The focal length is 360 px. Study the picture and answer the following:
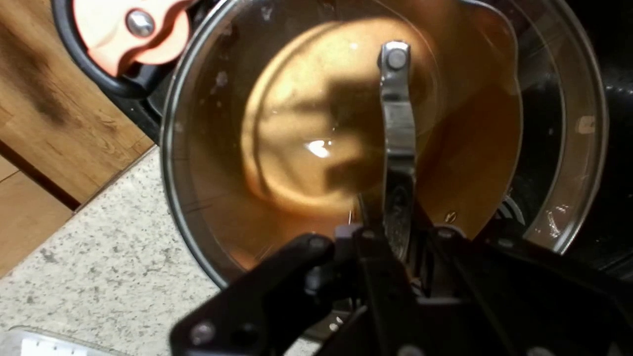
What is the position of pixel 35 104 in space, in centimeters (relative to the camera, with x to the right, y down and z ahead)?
(-104.0, -27.4, 133.3)

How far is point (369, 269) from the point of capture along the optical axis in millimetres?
99

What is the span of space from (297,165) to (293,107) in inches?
2.36

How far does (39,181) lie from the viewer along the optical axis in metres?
1.477

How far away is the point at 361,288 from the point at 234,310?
35mm

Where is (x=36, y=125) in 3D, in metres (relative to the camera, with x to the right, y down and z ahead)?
(-1.065, -0.202, 1.370)

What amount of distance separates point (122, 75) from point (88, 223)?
36.3 centimetres

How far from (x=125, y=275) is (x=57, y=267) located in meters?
0.091

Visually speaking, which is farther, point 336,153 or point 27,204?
point 27,204

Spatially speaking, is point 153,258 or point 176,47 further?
point 153,258

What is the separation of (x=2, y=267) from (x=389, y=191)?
62.55 inches

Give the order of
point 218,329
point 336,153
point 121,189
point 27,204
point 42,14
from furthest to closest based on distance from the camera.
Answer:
point 27,204 > point 42,14 > point 121,189 > point 336,153 > point 218,329

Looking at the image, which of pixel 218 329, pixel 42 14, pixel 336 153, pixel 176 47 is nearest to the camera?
pixel 218 329

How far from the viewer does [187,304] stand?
528mm

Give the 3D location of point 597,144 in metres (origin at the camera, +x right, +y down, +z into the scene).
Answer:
(0.156, -0.019, 0.204)

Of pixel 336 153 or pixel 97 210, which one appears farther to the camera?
pixel 97 210

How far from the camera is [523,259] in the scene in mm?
112

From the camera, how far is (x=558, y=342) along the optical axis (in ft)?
0.237

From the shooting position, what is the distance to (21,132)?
1.383 m

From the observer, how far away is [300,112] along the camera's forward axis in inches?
13.58

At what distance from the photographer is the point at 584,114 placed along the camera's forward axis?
20.5cm

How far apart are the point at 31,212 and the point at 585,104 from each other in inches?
69.19

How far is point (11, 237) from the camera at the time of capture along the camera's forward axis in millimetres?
1310
